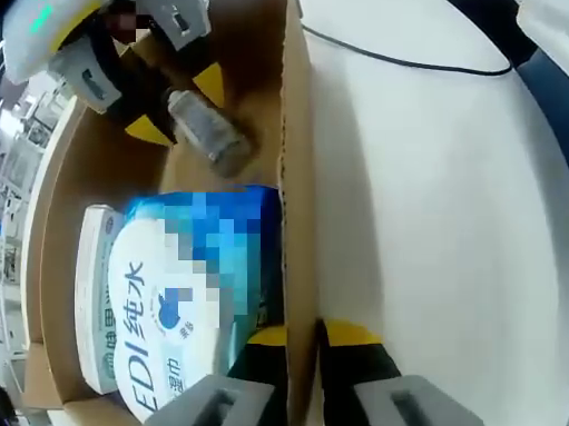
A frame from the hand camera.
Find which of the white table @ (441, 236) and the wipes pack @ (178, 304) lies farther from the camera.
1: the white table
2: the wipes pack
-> 1
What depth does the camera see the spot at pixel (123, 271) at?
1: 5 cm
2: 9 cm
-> 2
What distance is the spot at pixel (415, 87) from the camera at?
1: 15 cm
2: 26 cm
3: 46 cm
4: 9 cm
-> 1
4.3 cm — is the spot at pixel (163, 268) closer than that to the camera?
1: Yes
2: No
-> 2
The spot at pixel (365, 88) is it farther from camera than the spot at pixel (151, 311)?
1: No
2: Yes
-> 2
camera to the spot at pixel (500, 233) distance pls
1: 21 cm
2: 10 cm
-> 2
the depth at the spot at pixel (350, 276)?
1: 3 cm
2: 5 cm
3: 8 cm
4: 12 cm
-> 4
